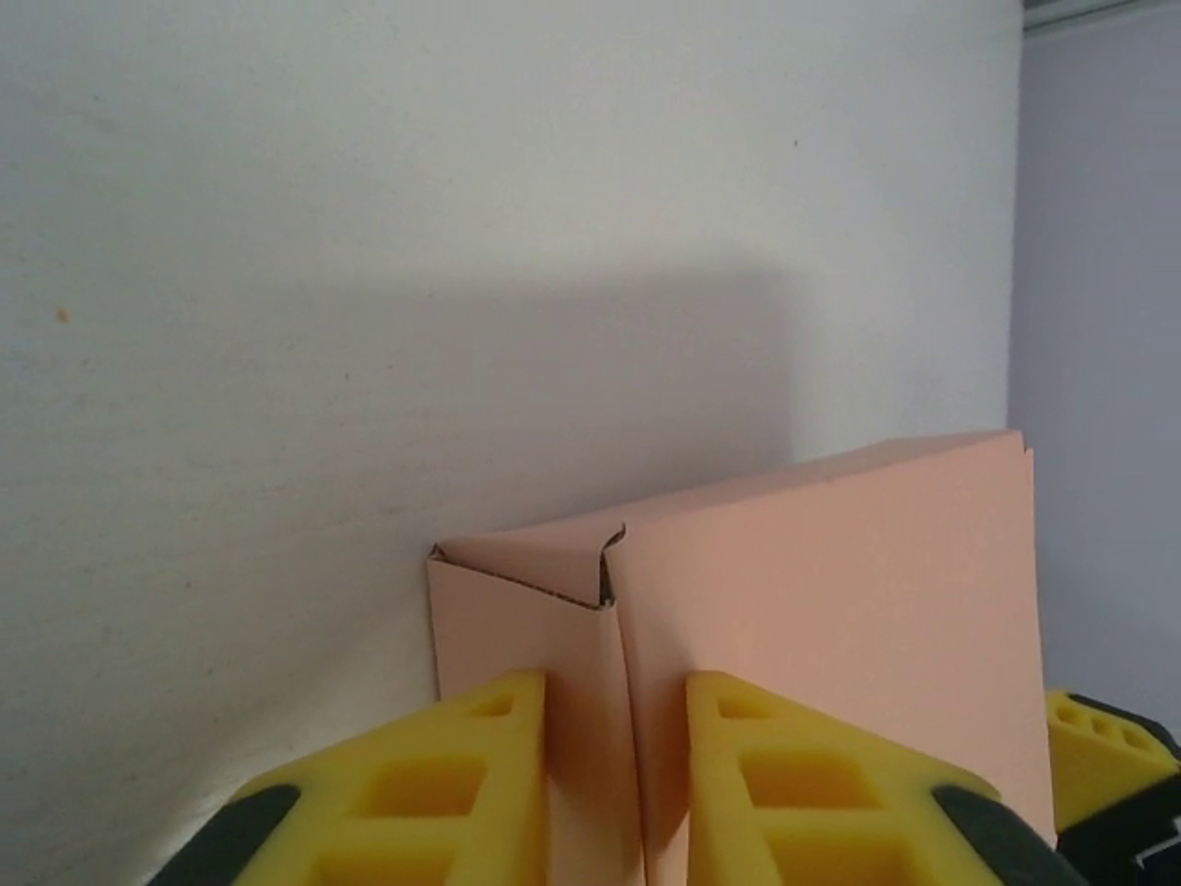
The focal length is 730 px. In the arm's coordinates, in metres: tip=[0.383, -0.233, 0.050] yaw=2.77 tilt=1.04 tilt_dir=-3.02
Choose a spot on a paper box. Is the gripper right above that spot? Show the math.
Paper box: pixel (858, 582)
Where the gripper would land: (436, 666)
Error right in the picture ≈ 0.043 m
Error up in the picture ≈ 0.011 m
Picture right, in the arm's axes = (cos(yaw), sin(yaw)) = (cos(2.77), sin(2.77)) = (-0.932, 0.363)
Picture up, in the arm's axes = (-sin(yaw), cos(yaw)) = (-0.363, -0.932)
Move = error right × picture right + error up × picture up = 0.043 × (-0.932, 0.363) + 0.011 × (-0.363, -0.932) = (-0.044, 0.005) m
Goal = tip + move = (0.383, -0.233) + (-0.044, 0.005) = (0.339, -0.228) m
Distance to move = √((-0.044)² + 0.005²) = 0.044 m
Lined up (within 0.02 m)? 0.044 ≥ 0.02, so no
